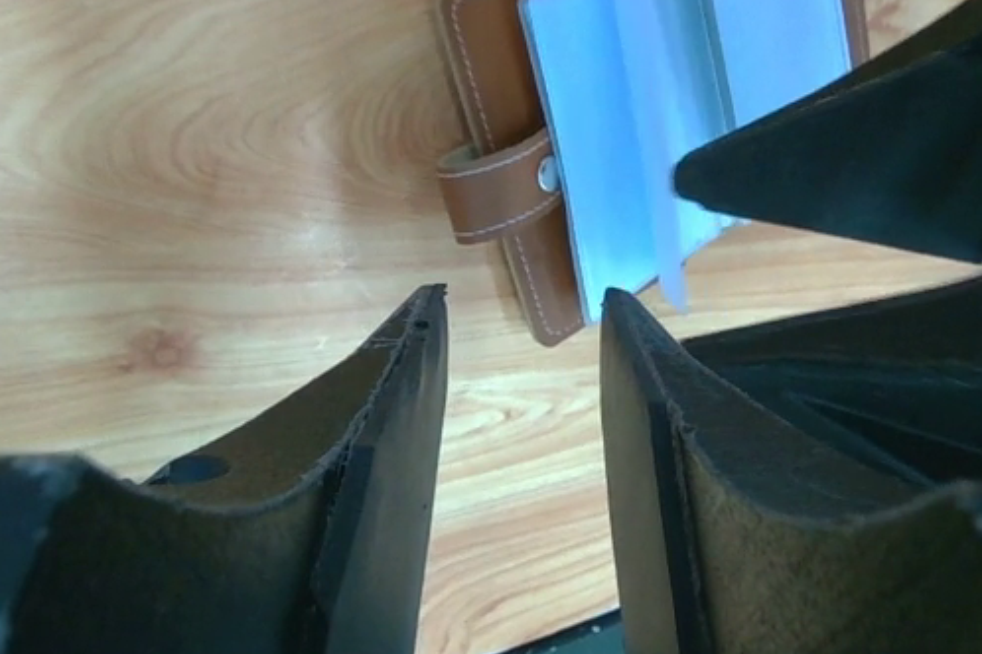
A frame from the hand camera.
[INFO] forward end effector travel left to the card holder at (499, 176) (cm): 6.1
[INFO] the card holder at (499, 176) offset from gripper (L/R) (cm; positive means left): +0.6
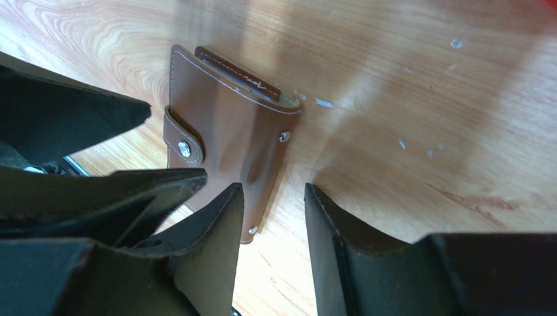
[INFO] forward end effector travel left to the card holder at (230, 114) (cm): 2.5
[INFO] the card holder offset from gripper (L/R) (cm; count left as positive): +1.7
